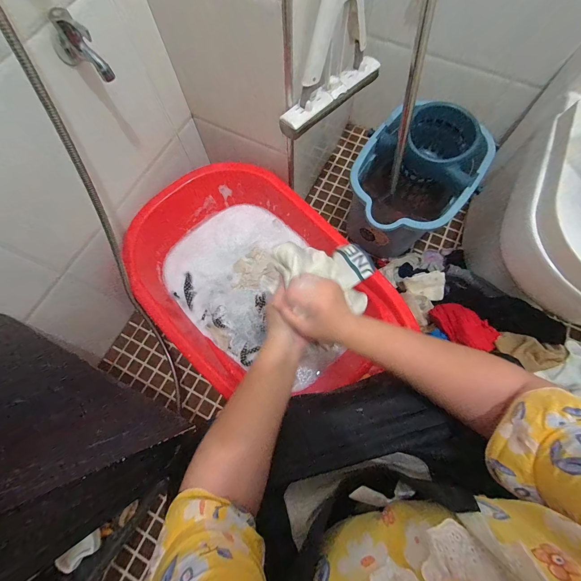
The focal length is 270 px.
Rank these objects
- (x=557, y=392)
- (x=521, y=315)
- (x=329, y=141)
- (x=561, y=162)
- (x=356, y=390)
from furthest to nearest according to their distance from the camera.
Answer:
(x=329, y=141) → (x=521, y=315) → (x=561, y=162) → (x=356, y=390) → (x=557, y=392)

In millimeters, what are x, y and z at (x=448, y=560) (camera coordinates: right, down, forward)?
(118, 200, 203)

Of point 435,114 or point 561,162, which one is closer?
point 561,162

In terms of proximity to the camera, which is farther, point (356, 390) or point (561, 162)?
point (561, 162)

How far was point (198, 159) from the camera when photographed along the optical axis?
0.846 meters

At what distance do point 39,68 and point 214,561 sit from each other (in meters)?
0.681

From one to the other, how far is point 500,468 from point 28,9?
827 mm

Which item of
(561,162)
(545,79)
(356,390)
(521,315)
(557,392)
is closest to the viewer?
(557,392)

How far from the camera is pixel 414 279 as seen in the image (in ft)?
2.502

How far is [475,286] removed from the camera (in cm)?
72.5

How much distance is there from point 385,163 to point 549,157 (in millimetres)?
345

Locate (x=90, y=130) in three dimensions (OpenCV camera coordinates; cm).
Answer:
(-39.2, -31.4, 53.6)

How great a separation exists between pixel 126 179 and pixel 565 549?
865 millimetres

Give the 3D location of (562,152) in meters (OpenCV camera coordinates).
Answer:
(0.535, -0.271, 0.537)

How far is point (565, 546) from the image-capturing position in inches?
7.65

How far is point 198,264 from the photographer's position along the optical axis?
0.803 metres

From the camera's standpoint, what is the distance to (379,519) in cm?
24.2

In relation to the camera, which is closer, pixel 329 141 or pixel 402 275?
pixel 402 275

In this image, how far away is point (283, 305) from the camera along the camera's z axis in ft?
1.230

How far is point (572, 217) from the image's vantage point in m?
0.494

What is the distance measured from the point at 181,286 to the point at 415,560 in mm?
734

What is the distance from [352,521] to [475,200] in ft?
3.408

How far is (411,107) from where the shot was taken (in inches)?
24.65
